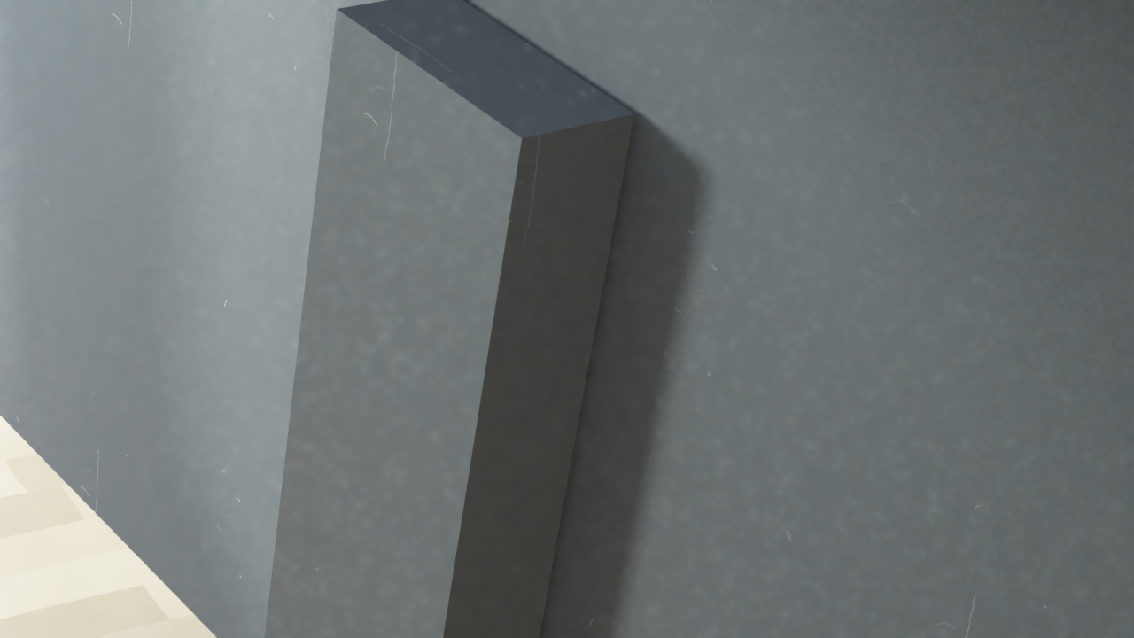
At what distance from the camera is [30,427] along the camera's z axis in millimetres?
662

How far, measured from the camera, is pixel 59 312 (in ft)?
2.085

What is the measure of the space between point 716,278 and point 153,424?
0.697ft

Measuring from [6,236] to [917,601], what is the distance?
312 mm

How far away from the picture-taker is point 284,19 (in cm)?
52.8

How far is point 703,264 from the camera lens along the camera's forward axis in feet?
1.450

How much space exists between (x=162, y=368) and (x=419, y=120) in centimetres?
17.0

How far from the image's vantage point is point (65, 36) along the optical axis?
603 mm

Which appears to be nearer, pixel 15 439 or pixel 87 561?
pixel 87 561

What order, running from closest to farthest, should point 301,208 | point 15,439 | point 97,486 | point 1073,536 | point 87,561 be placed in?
point 1073,536 → point 301,208 → point 97,486 → point 87,561 → point 15,439

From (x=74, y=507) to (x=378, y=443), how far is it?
0.336 meters

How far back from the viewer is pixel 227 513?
0.591m

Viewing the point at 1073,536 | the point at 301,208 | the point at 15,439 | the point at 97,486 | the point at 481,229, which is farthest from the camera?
the point at 15,439

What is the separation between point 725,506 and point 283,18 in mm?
149

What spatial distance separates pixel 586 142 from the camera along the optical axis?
0.441m

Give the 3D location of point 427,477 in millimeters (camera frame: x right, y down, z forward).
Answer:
(-26, 29, 475)

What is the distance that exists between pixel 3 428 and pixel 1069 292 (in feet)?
1.705

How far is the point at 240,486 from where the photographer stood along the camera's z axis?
584 millimetres

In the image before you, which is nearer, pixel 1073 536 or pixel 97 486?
pixel 1073 536

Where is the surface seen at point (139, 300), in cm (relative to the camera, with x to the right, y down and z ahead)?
(-10.0, -0.4, 60.2)

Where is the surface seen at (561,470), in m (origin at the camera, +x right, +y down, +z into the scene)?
(-0.001, 0.028, 0.481)

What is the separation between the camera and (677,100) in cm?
43.8
